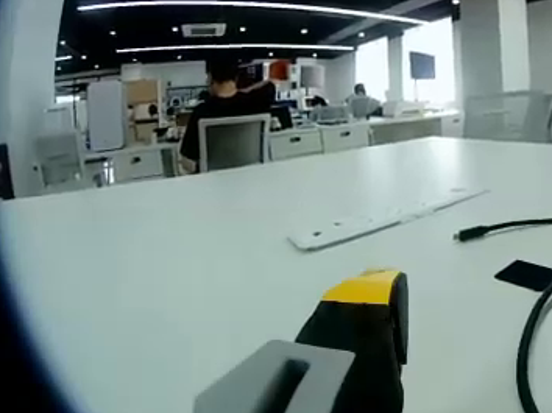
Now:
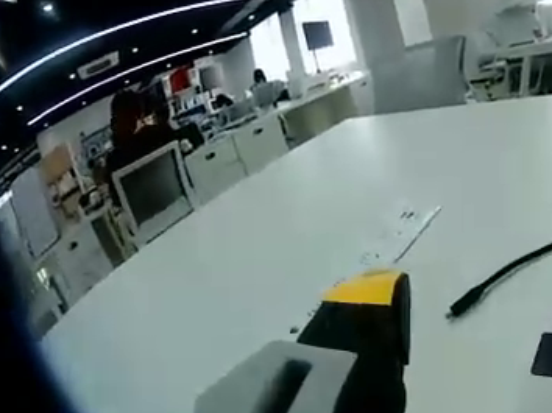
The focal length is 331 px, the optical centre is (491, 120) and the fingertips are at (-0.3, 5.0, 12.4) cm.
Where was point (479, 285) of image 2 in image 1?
[486, 227]
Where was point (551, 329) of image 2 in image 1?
[525, 259]
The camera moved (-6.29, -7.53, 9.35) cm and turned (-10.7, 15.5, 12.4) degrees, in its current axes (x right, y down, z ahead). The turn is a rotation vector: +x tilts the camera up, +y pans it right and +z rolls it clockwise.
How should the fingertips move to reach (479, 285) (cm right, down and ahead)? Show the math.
Same point in image 1: (486, 227)
Lens distortion: too large to triangulate
Depth by eye ~ 23.4 cm
Right of the camera ~ -0.9 cm
Down from the camera ~ 12.9 cm
From the fingertips = (right, down, depth) - fingertips = (-0.9, 12.9, 23.4) - (-0.3, 5.0, 12.4) = (-0.6, 7.9, 11.0) cm
Between the fingers? no
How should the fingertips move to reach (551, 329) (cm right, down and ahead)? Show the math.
Same point in image 1: (525, 259)
Lens distortion: too large to triangulate
Depth by eye ~ 18.8 cm
Right of the camera ~ 4.1 cm
Down from the camera ~ 14.1 cm
From the fingertips = (right, down, depth) - fingertips = (4.1, 14.1, 18.8) - (-0.3, 5.0, 12.4) = (4.4, 9.1, 6.4) cm
Between the fingers? no
